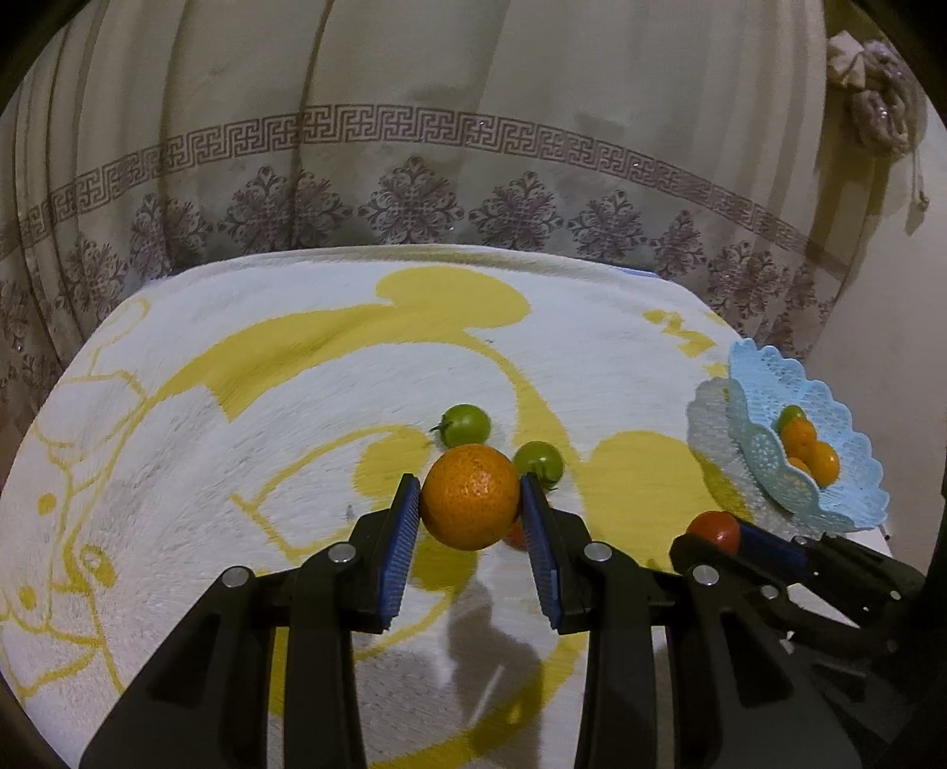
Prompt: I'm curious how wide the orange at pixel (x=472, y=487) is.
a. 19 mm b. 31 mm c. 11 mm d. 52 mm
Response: b

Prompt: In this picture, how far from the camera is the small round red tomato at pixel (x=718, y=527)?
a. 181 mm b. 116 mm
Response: b

